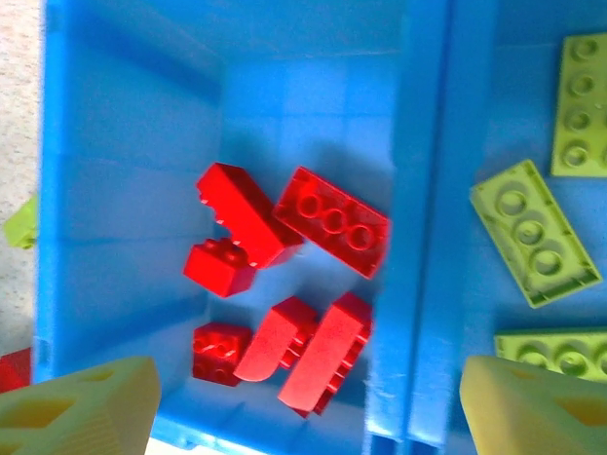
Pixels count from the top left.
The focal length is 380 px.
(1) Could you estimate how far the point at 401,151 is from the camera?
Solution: 4.1 inches
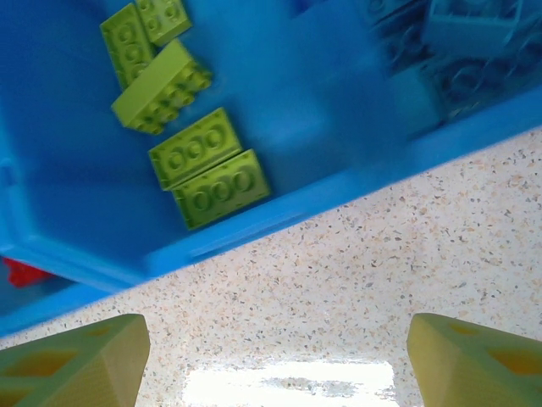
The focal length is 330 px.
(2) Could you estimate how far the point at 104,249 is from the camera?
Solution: 6.8 inches
